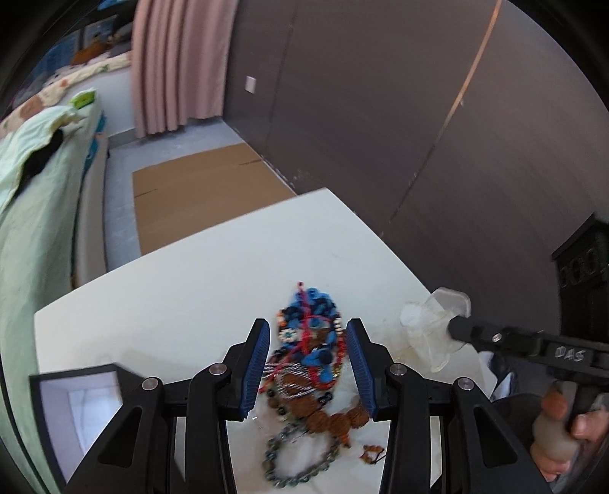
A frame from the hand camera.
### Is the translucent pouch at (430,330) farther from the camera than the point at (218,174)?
no

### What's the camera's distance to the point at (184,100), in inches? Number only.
40.1

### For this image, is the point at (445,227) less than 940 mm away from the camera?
yes

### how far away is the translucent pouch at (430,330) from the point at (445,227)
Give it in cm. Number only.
47.9

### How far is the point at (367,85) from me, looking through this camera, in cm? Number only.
51.1

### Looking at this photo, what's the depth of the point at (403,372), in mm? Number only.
74

